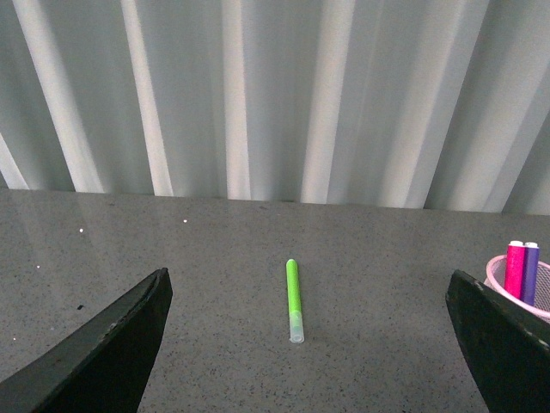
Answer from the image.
| end effector lateral offset to the cup at (542, 292) (centimetres) | right: 30.8 |
| gripper advance to level with the cup at (542, 292) (centimetres) | 22.2 |
| the cup at (542, 292) vertical alignment error from the gripper's centerline, hand camera (centimetres) | down: 21.5 |
